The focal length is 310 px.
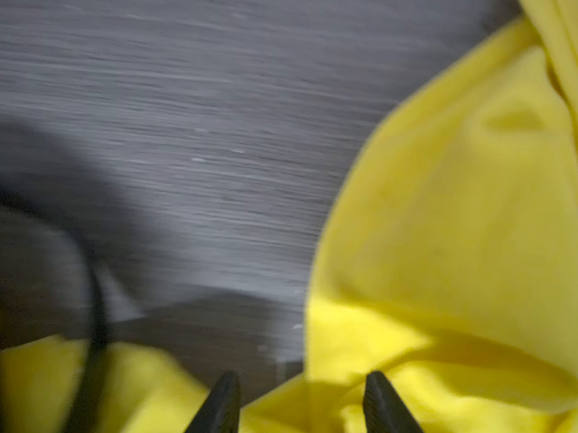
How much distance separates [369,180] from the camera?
0.15 meters

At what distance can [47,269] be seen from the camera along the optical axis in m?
0.18

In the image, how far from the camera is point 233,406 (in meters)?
0.08

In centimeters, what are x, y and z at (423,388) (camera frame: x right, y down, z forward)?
(5.8, 6.9, 13.1)

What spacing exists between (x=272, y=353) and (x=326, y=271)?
2.03 inches

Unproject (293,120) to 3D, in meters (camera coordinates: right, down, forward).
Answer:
(0.002, -0.045, 0.153)

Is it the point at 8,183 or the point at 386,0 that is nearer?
the point at 386,0

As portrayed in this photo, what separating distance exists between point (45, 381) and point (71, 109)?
0.12 metres

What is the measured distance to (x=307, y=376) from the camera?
0.15 metres

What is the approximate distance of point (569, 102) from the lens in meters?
0.12

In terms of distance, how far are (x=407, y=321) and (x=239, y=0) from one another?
166 mm

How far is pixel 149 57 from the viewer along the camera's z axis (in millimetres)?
163

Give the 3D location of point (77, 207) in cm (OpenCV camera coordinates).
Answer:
(-11.1, -0.5, 17.2)

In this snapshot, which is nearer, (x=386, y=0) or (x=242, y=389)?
(x=386, y=0)

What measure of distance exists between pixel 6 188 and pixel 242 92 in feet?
0.45

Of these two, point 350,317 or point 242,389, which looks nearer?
point 350,317

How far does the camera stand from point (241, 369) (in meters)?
0.17

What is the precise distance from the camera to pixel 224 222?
0.16 m

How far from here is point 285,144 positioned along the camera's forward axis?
0.15 metres

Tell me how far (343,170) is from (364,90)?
0.123ft

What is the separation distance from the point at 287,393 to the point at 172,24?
0.586ft
